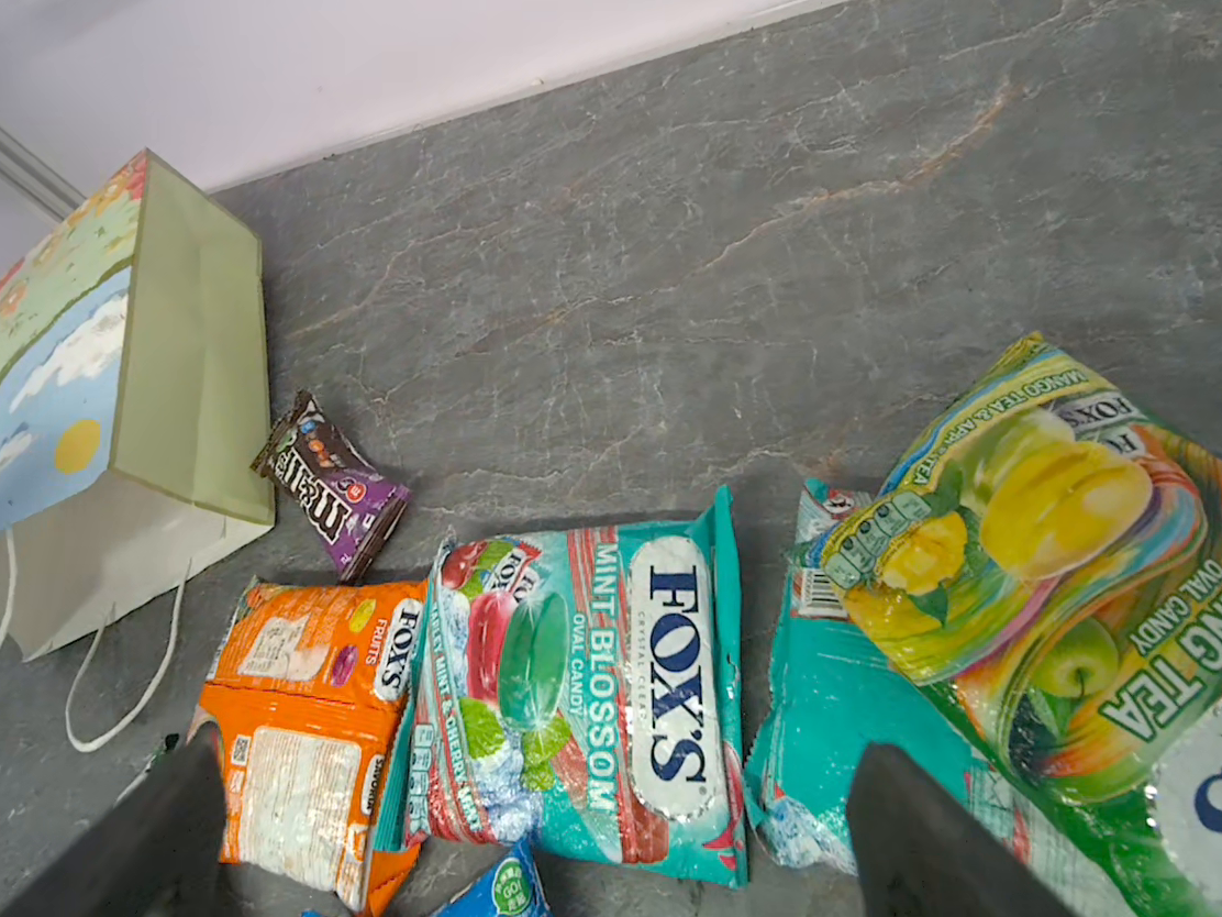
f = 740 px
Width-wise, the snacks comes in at 5.3 inches.
